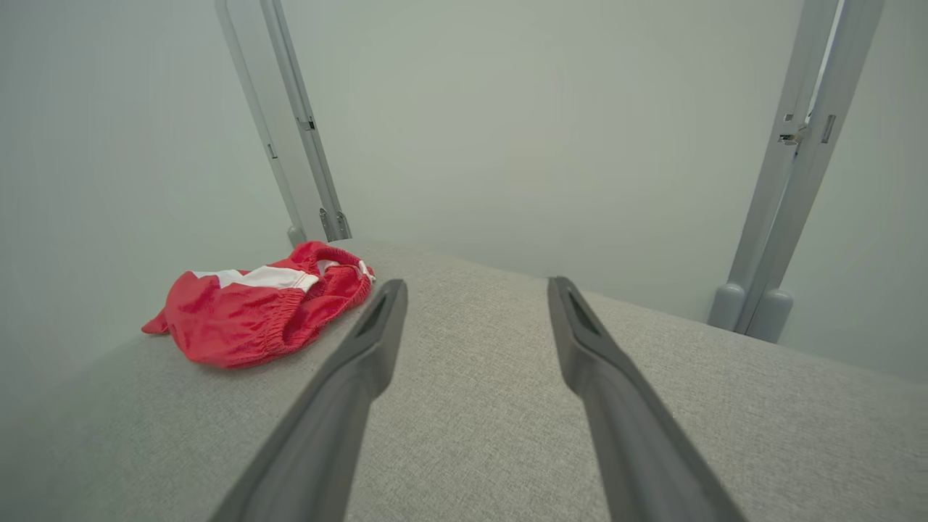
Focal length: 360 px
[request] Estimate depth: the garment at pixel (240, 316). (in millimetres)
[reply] 349 millimetres.
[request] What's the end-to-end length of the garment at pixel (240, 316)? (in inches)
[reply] 10.0 inches.
